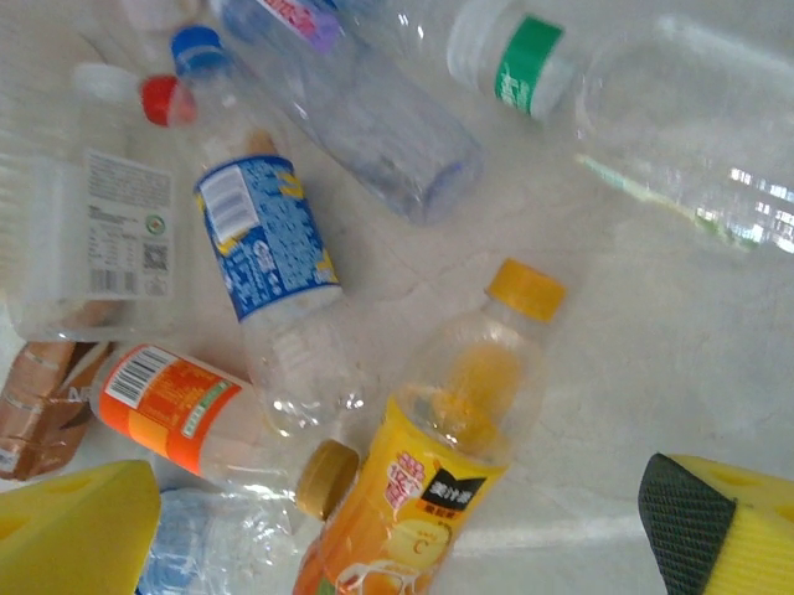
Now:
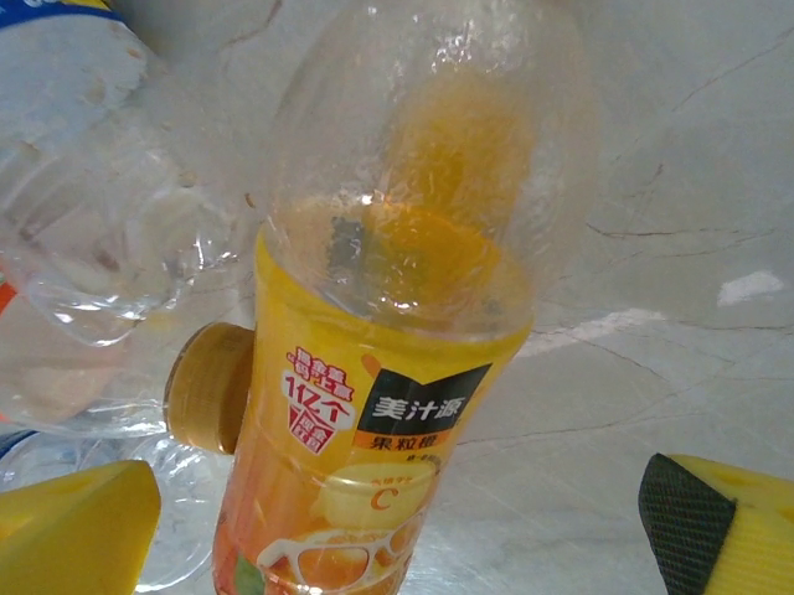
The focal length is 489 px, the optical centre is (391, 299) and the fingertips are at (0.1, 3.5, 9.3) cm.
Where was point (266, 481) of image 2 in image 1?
[360, 525]
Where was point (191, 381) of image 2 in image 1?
[318, 467]
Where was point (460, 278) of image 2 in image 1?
[479, 435]
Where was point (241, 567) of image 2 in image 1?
[322, 584]
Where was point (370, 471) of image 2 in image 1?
[419, 525]
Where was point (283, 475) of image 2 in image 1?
[372, 521]
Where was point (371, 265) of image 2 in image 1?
[443, 420]
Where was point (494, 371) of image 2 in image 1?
[487, 483]
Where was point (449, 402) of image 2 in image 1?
[465, 493]
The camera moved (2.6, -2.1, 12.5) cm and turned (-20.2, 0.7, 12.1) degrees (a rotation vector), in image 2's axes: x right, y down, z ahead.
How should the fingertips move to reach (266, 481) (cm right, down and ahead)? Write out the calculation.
Match in image 1: (360, 525)
Lens distortion: small
With the camera's turn undone = (360, 525) rotated by (20.2, -0.7, -12.1) degrees = (384, 341)
Shift in y = 341 - 481 = -140 px
Pixels from centre = 341 - 299 = 42 px
Depth = (focal length · move down - pixels from centre · move ahead) / shift = (489 · (-2.1) - 42 · 12.5) / (-140) = (-1026.9 - 525) / (-140) = -1551.9 / (-140) = 11.1 cm
Right of the camera = (x - centre x) · depth / focal length = (266 - 391) · 11.1 / 489 = -2.8 cm
Down from the camera = (y - centre y) · depth / focal length = (481 - 299) · 11.1 / 489 = 4.1 cm
Offset = (right, down, depth) - fingertips = (-2.8, 4.1, 11.1) - (0.1, 3.5, 9.3) = (-2.9, 0.6, 1.8) cm
Is that point where the fingertips would close? maybe
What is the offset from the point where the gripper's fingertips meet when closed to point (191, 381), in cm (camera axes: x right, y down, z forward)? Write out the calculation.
Match in image 1: (318, 467)
Lens distortion: small
With the camera's turn undone = (318, 467) rotated by (20.2, -0.7, -12.1) degrees = (333, 301)
Shift in x = 333 - 191 = 142 px
Pixels from centre = 333 - 391 = -58 px
Depth = (focal length · move right - pixels from centre · move ahead) / shift = (489 · 2.6 - (-58) · 12.5) / 142 = (1271.4 - (-725)) / 142 = 1996.4 / 142 = 14.1 cm
Right of the camera = (x - centre x) · depth / focal length = (191 - 391) · 14.1 / 489 = -5.8 cm
Down from the camera = (y - centre y) · depth / focal length = (381 - 299) · 14.1 / 489 = 2.4 cm
Offset = (right, down, depth) - fingertips = (-5.8, 2.4, 14.1) - (0.1, 3.5, 9.3) = (-5.9, -1.1, 4.8) cm
Is that point where the fingertips would close? no
